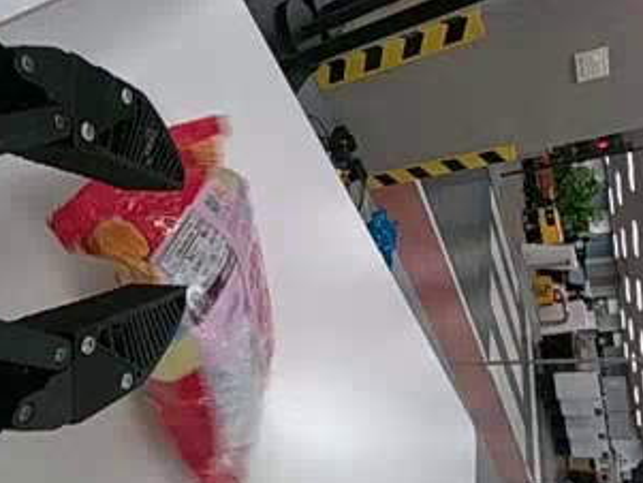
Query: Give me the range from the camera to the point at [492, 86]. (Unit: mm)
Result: Roughly 2040 millimeters.
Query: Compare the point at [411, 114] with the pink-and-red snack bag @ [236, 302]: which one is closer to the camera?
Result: The pink-and-red snack bag @ [236, 302] is nearer.
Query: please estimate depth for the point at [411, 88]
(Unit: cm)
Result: About 216.5 centimeters from the camera.
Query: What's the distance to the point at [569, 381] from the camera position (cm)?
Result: Roughly 883.1 centimeters from the viewpoint.
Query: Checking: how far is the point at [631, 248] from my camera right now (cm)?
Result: Roughly 981.7 centimeters from the viewpoint.
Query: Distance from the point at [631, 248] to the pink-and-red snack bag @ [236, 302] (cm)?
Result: They're about 1166.5 centimeters apart.
